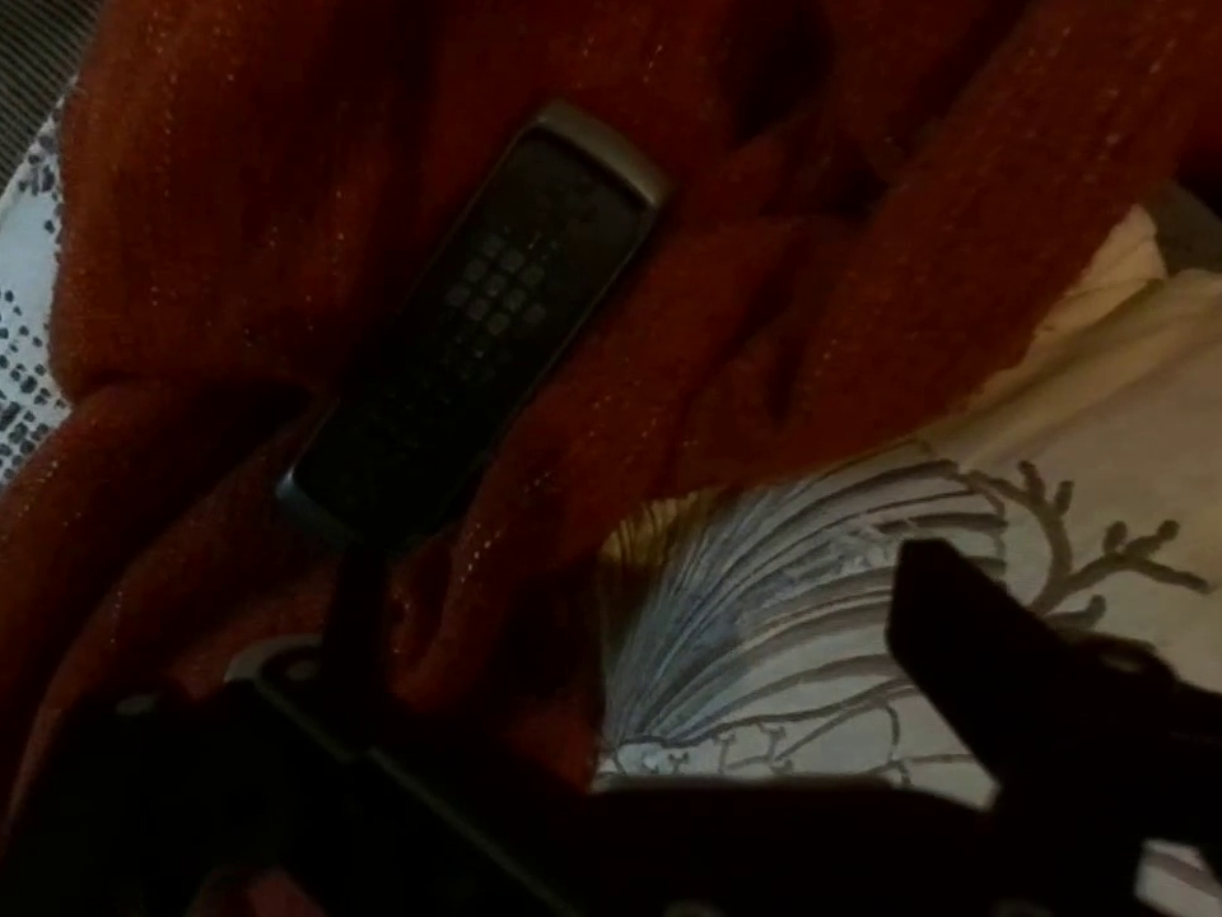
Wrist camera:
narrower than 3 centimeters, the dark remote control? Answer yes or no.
No

